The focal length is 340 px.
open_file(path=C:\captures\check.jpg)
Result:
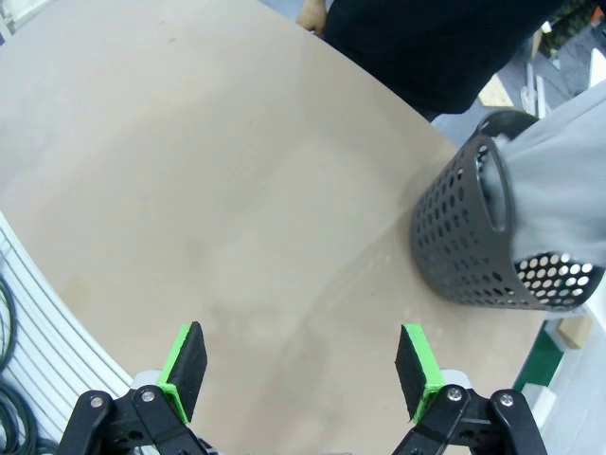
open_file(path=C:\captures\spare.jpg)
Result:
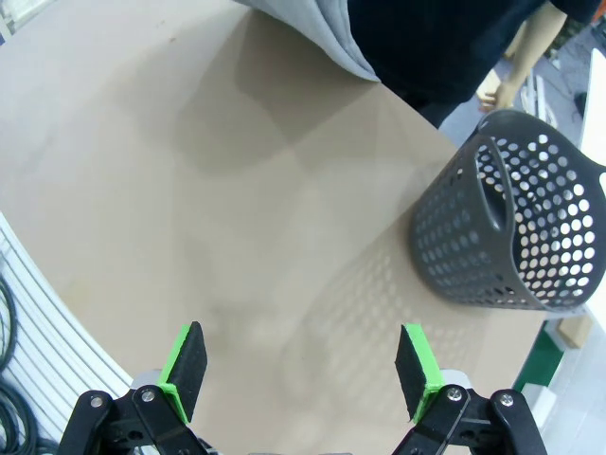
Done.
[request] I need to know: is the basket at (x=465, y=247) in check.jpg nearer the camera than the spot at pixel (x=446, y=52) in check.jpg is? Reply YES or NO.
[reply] YES.
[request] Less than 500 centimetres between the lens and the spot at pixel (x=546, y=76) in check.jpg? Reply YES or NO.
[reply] YES.
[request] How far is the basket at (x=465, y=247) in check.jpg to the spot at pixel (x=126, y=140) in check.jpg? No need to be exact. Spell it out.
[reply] Forty-seven centimetres.
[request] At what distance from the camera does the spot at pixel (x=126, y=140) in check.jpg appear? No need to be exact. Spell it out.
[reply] Forty-five centimetres.
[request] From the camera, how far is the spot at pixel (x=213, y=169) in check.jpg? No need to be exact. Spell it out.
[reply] Forty-six centimetres.
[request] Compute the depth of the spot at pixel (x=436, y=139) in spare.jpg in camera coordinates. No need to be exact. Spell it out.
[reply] Fifty-five centimetres.
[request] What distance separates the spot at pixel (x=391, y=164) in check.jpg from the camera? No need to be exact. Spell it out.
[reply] Fifty-two centimetres.
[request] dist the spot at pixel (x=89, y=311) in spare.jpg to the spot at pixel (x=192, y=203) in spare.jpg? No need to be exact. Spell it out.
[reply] Twenty centimetres.
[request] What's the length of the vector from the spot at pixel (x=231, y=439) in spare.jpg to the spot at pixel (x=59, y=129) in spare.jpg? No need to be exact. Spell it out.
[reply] Fifty-two centimetres.
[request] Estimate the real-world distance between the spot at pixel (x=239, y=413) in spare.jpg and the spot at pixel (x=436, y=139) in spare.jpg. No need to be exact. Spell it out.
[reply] Fifty-two centimetres.
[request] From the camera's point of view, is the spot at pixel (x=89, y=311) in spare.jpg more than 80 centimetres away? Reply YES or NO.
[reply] NO.
